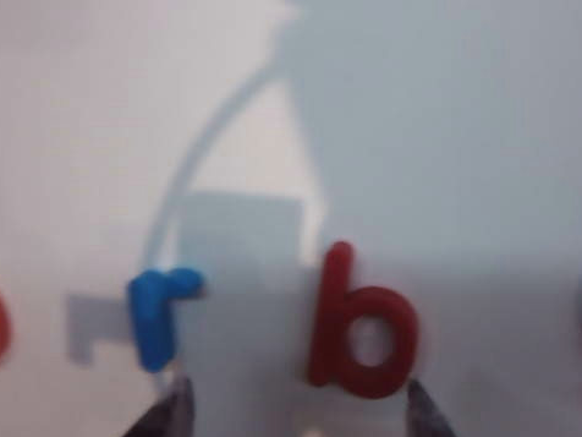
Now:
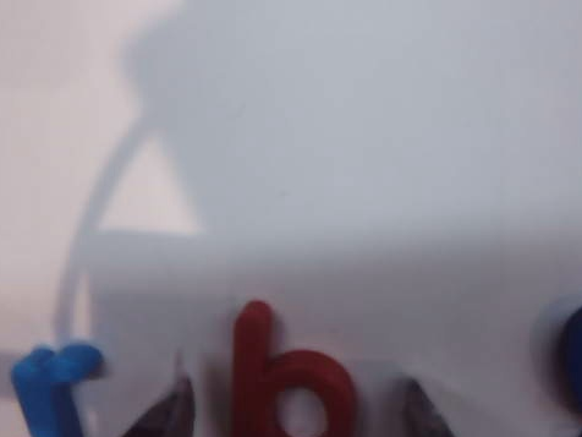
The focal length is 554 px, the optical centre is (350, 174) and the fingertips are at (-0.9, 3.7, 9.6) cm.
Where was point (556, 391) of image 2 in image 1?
out of view
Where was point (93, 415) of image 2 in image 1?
[188, 331]
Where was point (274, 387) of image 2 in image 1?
[350, 316]
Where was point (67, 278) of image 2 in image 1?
[174, 209]
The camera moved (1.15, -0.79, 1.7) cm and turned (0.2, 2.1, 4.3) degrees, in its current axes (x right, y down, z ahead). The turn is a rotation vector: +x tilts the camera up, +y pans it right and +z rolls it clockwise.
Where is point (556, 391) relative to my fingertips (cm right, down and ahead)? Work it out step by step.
In image 1: out of view, so can't triangulate
Estimated depth ~ 9.7 cm
Right of the camera = (x - centre x) * depth / focal length = (556 - 350) * 9.7 / 554 = 3.6 cm
Down from the camera = (y - centre y) * depth / focal length = (391 - 174) * 9.7 / 554 = 3.8 cm
Offset = (right, down, depth) - fingertips = (3.6, 3.8, 9.7) - (-0.9, 3.7, 9.6) = (4.5, 0.1, 0.1) cm
Between the fingers? maybe
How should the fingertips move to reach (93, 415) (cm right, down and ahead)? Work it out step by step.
In image 1: (188, 331)
Lens distortion: small
Without the rotation = (188, 331) rotated by (-0.2, -2.1, -4.3) degrees = (178, 347)
Shift in x = 178 - 93 = 85 px
Pixels from centre = 178 - 350 = -172 px
Depth = (focal length * move right - pixels from centre * move ahead) / shift = (554 * 1.15 - (-172) * 1.7) / 85 = (637.1 - (-292.4)) / 85 = 929.5 / 85 = 10.9 cm
Right of the camera = (x - centre x) * depth / focal length = (93 - 350) * 10.9 / 554 = -5.1 cm
Down from the camera = (y - centre y) * depth / focal length = (415 - 174) * 10.9 / 554 = 4.7 cm
Offset = (right, down, depth) - fingertips = (-5.1, 4.7, 10.9) - (-0.9, 3.7, 9.6) = (-4.2, 1.0, 1.3) cm
Between the fingers? maybe
